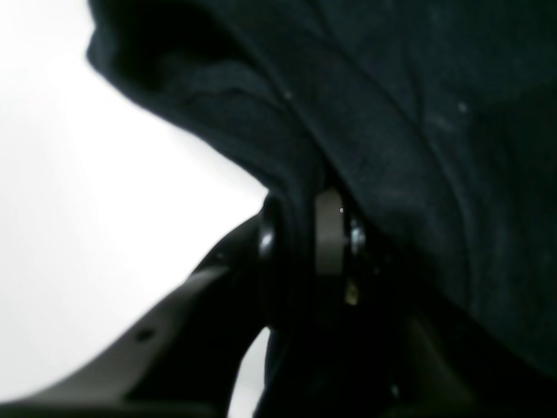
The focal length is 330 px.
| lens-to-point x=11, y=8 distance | 143 mm |
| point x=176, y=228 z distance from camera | 145 mm |
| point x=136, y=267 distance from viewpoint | 156 mm |
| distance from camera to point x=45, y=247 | 173 mm |
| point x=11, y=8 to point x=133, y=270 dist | 119 mm |
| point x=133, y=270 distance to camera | 157 mm |
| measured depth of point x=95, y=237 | 160 mm |
